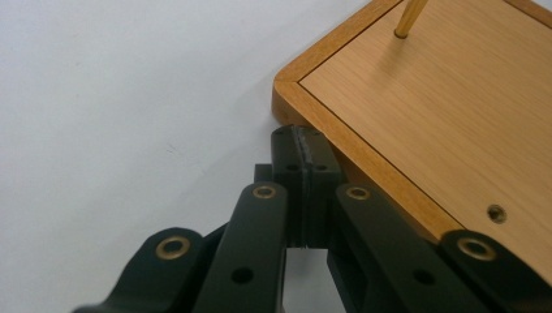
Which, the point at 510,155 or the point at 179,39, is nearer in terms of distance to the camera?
the point at 510,155

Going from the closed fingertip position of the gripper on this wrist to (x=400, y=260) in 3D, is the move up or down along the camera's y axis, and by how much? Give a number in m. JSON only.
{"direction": "down", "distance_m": 0.018}

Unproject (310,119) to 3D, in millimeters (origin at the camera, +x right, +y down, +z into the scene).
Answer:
(11, -12, 91)

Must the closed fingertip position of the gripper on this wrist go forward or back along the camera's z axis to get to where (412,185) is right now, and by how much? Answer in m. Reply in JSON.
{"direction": "back", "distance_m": 0.021}

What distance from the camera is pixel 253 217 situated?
65 mm

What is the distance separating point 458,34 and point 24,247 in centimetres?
18.5

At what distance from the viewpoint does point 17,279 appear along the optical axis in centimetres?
9.5

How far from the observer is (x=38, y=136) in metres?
0.115

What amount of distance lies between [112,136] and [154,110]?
2.0 centimetres

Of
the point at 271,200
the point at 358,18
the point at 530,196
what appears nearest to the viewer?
the point at 271,200

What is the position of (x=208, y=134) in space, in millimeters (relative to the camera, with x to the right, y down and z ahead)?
(-28, -9, 119)

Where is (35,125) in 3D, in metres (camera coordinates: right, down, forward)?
(-0.100, -0.013, 0.117)

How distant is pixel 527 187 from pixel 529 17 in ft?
0.264

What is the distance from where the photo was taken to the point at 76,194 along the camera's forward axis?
107 mm

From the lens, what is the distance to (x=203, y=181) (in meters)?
0.111

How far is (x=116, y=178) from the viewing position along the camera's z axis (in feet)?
0.361

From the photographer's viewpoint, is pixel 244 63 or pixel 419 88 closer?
pixel 419 88

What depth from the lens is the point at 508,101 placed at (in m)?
0.105

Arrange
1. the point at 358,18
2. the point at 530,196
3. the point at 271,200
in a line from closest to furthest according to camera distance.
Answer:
the point at 271,200
the point at 530,196
the point at 358,18

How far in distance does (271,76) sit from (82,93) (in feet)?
0.276

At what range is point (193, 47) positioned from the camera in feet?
0.448

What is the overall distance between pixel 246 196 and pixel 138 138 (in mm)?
70

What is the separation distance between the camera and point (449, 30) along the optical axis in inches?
4.61

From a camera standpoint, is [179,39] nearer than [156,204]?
No

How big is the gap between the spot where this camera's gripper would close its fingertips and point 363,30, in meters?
0.060

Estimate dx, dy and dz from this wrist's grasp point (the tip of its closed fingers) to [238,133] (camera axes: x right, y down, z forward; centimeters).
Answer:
(-2.6, -1.2, 0.9)

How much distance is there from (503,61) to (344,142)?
77mm
